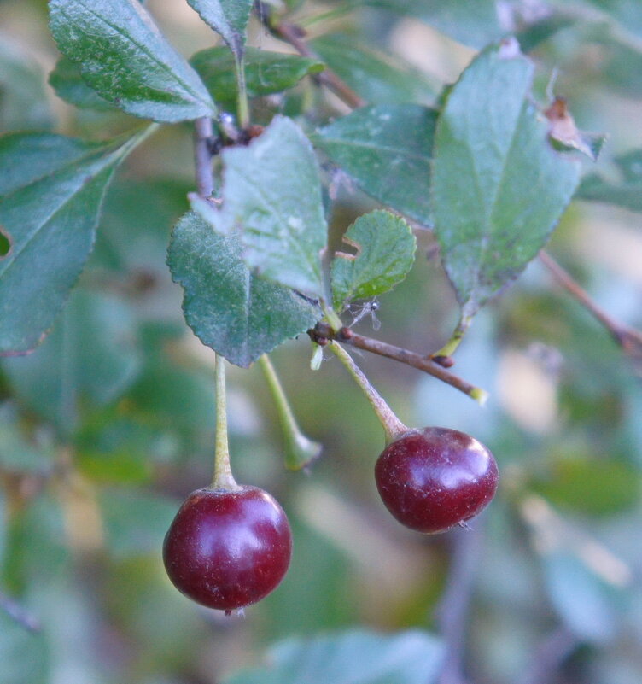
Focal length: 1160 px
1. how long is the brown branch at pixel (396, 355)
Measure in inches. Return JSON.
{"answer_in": 0.8}
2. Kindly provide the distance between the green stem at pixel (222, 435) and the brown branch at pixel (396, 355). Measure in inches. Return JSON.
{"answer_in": 0.9}
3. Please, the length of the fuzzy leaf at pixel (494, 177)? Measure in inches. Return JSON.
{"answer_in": 1.2}
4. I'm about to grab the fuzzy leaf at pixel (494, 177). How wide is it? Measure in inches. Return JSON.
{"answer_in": 0.6}
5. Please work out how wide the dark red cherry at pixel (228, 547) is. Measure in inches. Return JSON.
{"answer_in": 0.5}
